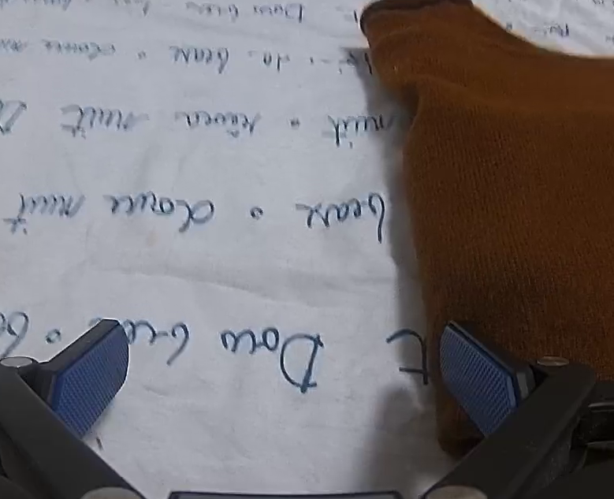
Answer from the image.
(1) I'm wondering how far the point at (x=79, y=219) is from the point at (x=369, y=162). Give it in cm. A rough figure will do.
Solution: Approx. 13 cm
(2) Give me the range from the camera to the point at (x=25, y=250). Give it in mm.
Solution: Approx. 222 mm
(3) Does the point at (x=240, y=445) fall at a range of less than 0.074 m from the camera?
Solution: No
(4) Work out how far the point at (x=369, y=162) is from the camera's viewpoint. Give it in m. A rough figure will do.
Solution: Approx. 0.26 m
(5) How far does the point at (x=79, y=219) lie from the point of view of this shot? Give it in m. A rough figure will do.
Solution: Approx. 0.24 m
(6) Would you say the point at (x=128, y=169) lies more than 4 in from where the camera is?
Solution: Yes
